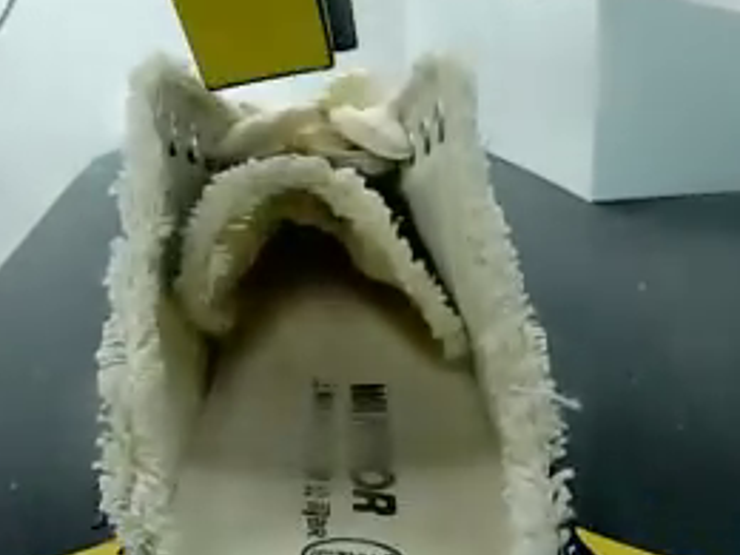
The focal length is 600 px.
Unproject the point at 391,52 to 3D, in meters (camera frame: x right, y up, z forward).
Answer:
(0.054, 0.574, 1.460)

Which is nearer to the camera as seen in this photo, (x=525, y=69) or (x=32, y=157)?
(x=525, y=69)

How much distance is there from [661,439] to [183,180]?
147mm

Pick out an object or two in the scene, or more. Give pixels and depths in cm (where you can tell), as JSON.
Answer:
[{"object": "tongue", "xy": [303, 180], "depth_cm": 12.7}, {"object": "insole", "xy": [340, 482]}]

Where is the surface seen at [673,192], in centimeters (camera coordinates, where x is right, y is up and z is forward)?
(21.1, 6.3, 38.1)

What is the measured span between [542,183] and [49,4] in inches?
52.69

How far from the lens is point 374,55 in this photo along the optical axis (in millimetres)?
1460

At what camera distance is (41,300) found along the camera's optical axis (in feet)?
0.87

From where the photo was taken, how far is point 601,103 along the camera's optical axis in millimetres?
344

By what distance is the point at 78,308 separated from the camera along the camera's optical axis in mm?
254

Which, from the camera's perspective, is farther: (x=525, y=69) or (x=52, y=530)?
(x=525, y=69)

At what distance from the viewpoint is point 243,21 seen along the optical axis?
0.391 ft

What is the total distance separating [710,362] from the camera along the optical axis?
192mm

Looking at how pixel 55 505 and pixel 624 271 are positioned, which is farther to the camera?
pixel 624 271

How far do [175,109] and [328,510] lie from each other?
0.09 metres

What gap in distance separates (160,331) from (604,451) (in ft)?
0.40

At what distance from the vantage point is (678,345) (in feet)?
0.67

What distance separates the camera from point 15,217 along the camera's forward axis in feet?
4.61
